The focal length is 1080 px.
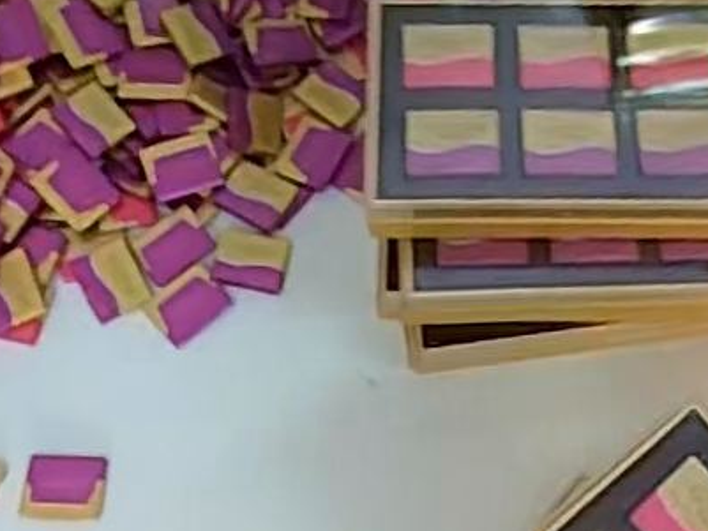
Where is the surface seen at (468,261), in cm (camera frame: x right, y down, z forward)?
(5.0, -0.2, 46.8)

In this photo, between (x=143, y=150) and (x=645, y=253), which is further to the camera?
(x=143, y=150)

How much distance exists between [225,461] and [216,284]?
98 millimetres

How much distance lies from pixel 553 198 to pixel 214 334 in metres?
0.239

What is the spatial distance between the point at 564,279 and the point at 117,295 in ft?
0.879

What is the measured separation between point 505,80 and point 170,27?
0.256 metres

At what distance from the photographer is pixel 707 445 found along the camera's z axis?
1.170 feet

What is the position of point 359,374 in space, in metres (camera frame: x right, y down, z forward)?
(0.004, 0.059, 0.592)

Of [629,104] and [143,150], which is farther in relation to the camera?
[143,150]

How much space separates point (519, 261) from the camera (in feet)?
1.529

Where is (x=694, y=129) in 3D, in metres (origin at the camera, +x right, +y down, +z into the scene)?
(0.144, -0.058, 0.445)

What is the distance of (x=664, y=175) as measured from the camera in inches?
17.42

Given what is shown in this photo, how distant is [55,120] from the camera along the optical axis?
0.637 metres

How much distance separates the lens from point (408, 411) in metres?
0.575

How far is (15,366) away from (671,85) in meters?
0.377

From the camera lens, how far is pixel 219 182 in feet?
2.070

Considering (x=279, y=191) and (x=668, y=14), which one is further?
(x=279, y=191)

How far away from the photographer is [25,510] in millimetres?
579

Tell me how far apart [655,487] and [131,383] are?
332 millimetres

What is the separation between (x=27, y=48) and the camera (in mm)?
632

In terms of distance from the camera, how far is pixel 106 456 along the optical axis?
586 millimetres
